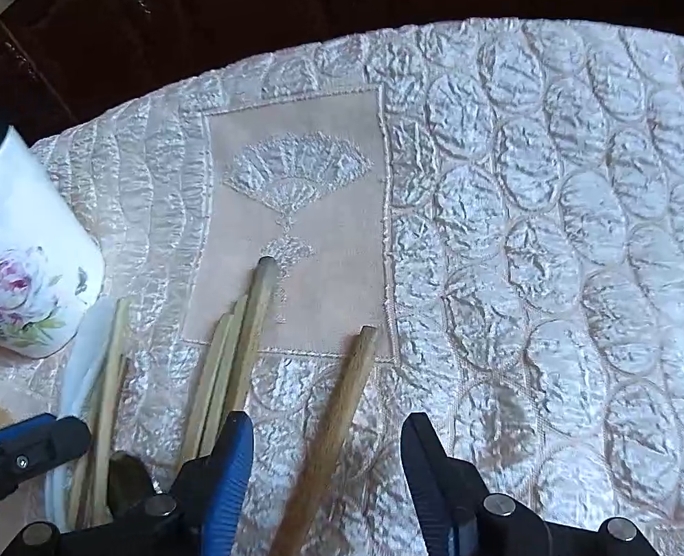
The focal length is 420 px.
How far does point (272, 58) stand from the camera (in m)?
0.220

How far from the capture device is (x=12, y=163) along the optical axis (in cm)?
16.2

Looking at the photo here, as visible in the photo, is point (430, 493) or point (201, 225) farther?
point (201, 225)

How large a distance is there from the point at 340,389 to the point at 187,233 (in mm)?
129

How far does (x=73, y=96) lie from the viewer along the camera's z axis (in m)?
0.875

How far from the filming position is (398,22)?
27.58 inches

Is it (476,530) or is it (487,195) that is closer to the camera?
(476,530)

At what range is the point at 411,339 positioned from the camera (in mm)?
160

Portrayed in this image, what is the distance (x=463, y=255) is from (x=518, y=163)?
5.2 cm

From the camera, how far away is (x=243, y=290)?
0.643 feet

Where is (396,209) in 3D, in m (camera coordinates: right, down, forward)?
(0.025, -0.031, 0.189)

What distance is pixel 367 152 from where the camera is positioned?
200 mm

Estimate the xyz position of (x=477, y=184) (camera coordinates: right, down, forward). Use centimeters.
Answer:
(6.0, -4.2, 17.9)

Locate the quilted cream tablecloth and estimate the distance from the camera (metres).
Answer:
(589, 243), 0.157 metres

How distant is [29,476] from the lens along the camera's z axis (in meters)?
0.124

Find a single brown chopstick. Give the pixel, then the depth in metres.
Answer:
(321, 462), 0.142 metres

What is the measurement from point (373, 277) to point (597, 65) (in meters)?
0.157

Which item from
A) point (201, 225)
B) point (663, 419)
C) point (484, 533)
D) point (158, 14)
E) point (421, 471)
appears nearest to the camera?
point (484, 533)

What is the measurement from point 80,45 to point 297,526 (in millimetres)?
1068
